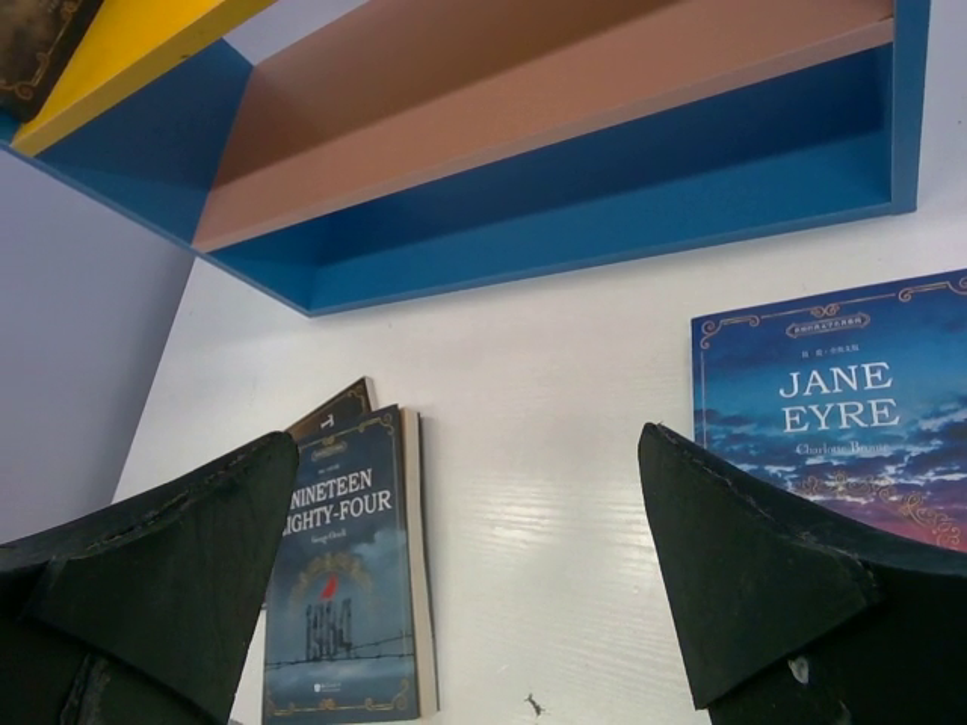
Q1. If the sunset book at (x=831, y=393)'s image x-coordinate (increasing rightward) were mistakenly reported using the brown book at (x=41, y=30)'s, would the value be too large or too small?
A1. too small

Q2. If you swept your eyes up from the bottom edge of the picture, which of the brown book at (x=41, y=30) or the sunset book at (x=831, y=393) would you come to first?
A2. the sunset book

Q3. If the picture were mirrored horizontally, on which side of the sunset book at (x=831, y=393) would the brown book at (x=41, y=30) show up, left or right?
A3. right

